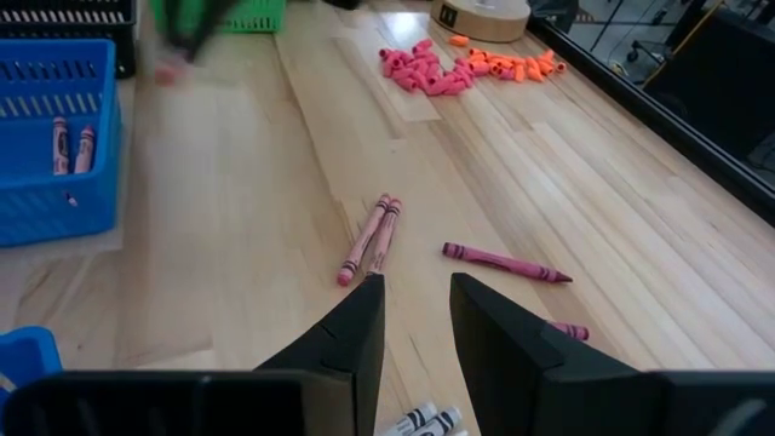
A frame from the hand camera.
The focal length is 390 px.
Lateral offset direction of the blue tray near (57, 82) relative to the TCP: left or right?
left
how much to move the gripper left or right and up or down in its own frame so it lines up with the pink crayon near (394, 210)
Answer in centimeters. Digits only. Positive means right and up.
[-0.5, -3.9]
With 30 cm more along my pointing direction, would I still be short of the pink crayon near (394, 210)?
No
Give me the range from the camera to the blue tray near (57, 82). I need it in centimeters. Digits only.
28.7
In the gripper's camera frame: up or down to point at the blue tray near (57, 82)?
up
